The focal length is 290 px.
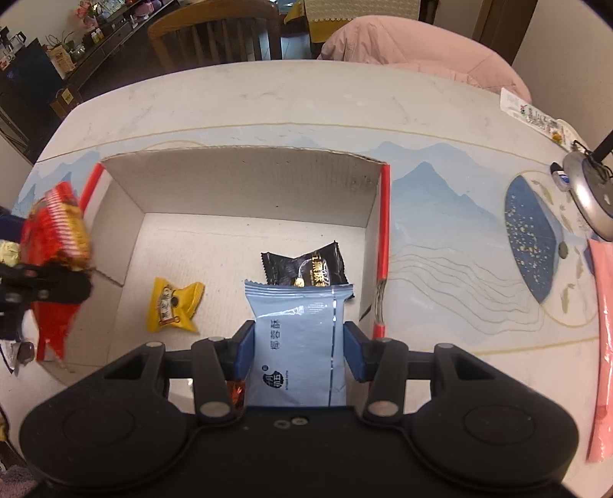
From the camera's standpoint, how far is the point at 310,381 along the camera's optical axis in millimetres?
131

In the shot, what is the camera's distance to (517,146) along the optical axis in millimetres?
342

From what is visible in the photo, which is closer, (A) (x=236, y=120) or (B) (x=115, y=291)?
(B) (x=115, y=291)

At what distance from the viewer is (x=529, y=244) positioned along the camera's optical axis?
0.283 metres

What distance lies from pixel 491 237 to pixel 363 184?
19.1cm

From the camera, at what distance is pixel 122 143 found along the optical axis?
384 millimetres

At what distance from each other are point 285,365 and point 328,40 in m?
0.742

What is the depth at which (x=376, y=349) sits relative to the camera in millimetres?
100

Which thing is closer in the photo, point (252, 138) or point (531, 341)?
point (531, 341)

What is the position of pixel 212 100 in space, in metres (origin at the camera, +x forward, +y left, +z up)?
(0.399, 0.146, 0.263)

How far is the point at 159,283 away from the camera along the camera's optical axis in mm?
274

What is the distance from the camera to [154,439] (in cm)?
4.2

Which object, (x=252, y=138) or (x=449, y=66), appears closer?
(x=252, y=138)

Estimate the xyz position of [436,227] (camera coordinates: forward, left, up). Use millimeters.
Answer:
(298, -152, 37)

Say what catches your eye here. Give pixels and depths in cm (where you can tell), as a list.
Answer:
- yellow candy wrapper (172, 308): 25.6 cm
- red bag (58, 238): 10.6 cm
- pale blue packet (297, 345): 13.4 cm
- pink sheet (603, 307)
- blue mountain-print mat (441, 180): 32.0 cm
- black packet (307, 268): 25.7 cm

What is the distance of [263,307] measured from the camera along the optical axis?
13.9 cm

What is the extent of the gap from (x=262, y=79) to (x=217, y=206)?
0.891 feet

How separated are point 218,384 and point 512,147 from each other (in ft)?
1.645
